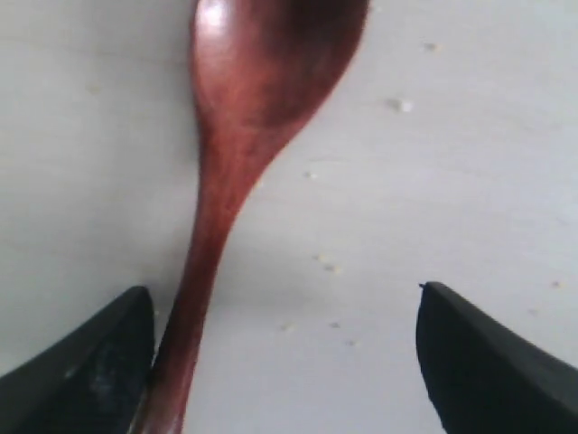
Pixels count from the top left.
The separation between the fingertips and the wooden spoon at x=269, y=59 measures 6.7 centimeters.
